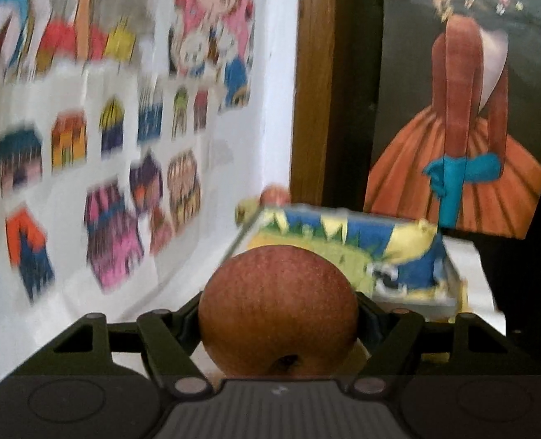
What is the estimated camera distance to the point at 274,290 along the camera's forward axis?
0.10 metres

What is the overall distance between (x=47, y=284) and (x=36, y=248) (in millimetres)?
36

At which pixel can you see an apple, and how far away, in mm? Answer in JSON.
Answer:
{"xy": [278, 310], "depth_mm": 102}

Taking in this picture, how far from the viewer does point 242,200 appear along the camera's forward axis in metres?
0.62

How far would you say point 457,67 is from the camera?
0.64m

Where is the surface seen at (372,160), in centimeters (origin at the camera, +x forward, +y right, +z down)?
(83.7, 29.4, -17.3)

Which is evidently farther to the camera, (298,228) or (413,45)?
(413,45)

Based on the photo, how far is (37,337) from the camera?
20.4 centimetres

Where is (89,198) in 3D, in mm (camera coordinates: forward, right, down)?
(259, -177, -21)

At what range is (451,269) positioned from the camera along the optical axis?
426 mm

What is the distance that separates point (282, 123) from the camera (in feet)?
2.17

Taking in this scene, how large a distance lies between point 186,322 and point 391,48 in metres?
0.84

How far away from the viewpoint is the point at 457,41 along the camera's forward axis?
2.004ft

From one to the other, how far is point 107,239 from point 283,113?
48.5 centimetres

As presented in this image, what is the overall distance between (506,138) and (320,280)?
909 millimetres

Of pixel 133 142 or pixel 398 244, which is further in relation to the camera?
pixel 398 244

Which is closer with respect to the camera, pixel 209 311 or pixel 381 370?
pixel 381 370

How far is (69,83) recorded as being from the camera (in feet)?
0.66
